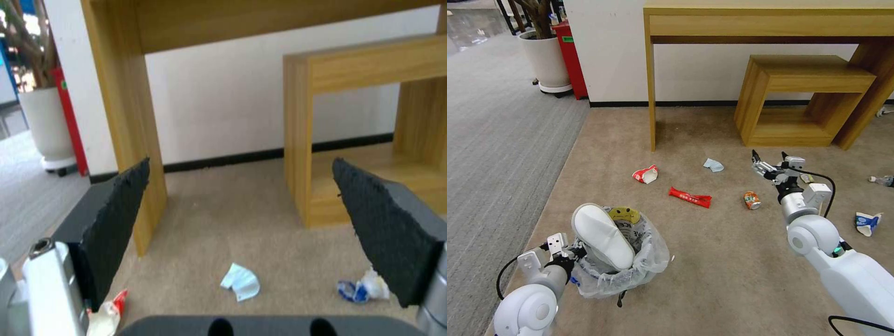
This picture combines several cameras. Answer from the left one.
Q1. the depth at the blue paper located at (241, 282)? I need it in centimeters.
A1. 68.6 cm

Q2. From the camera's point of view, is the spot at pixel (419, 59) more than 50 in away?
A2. no

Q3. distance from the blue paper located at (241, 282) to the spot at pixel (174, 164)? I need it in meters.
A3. 0.883 m

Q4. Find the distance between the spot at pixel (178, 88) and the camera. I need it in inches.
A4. 52.6 in

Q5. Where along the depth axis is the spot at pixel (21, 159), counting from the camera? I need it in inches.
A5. 85.1 in

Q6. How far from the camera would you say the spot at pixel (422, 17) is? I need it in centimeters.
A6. 120.4 cm

